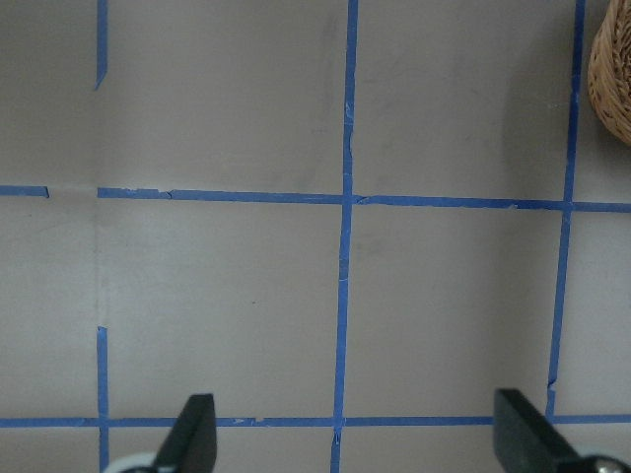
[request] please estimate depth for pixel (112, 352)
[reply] Its depth is about 46.5 centimeters.
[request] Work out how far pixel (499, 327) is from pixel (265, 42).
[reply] 38.0 centimeters
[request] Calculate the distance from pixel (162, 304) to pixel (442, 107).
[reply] Roughly 34.7 centimeters.
